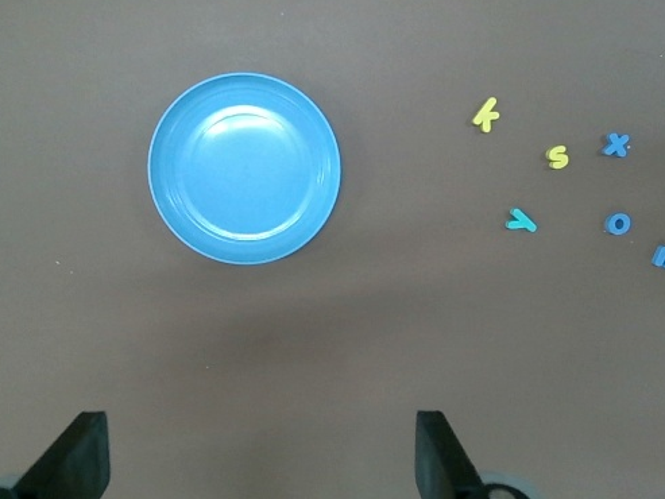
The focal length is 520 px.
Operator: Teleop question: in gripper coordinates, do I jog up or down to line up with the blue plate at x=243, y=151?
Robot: Up.
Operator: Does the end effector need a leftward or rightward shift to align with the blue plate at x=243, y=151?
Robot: Left.
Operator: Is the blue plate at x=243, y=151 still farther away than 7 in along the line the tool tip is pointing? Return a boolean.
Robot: True
